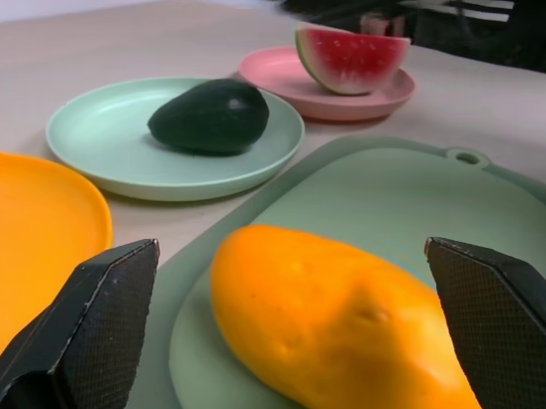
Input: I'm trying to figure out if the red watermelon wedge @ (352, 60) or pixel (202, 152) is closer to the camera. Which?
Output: Pixel (202, 152)
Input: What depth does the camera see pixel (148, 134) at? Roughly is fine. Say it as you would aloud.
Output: Thirty-two centimetres
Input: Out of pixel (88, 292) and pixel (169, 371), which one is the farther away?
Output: Pixel (169, 371)
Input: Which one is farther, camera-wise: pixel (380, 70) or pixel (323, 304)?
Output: Pixel (380, 70)
